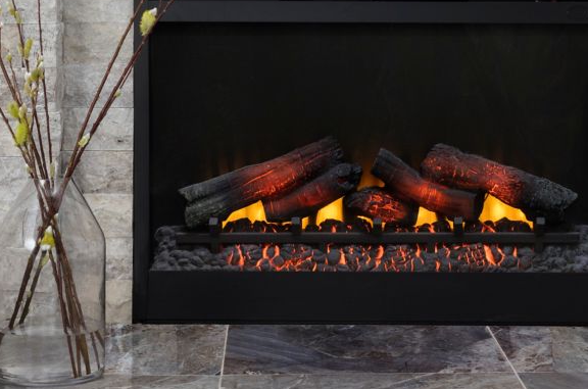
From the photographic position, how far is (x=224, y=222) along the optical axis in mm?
2719

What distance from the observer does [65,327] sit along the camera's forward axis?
84.3 inches

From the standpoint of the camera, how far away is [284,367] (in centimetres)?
229

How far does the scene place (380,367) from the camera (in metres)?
2.30

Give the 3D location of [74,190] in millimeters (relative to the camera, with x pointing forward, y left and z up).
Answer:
(2207, 496, 9)

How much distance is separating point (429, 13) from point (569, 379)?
101 centimetres

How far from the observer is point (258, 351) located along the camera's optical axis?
2402 millimetres

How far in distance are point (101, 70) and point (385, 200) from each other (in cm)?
84

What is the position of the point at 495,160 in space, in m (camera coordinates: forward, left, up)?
(2.74, -0.55, 0.09)

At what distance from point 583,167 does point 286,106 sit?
32.5 inches

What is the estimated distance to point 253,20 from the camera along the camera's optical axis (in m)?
2.62

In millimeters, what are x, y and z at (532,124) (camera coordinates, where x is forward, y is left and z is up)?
(2730, -647, 192)

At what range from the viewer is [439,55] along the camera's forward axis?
2.69 meters

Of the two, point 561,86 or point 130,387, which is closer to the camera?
point 130,387

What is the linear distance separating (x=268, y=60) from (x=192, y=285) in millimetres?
641

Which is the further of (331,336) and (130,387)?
(331,336)

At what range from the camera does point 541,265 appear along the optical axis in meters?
2.72

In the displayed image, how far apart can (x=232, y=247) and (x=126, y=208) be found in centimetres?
31

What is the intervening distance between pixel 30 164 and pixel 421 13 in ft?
3.73

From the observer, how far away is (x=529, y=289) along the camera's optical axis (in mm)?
2684
